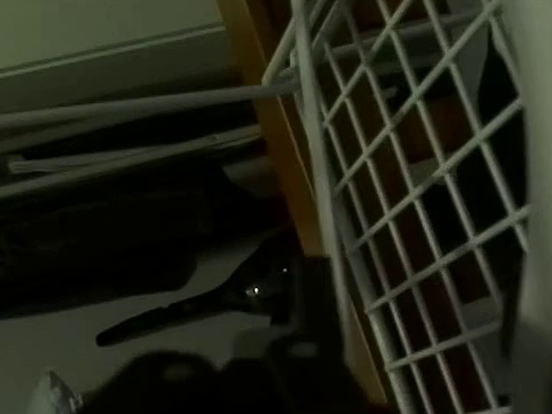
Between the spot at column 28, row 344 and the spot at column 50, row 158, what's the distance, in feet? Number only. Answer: 1.6
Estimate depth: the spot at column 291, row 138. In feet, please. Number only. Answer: 1.7
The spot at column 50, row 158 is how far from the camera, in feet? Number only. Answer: 5.8
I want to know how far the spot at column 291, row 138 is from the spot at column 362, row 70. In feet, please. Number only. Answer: 0.6
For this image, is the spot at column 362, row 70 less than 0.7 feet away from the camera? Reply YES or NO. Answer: NO
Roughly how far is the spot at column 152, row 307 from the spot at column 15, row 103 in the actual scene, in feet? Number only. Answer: 2.3
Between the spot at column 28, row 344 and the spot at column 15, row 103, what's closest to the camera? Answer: spot at column 15, row 103
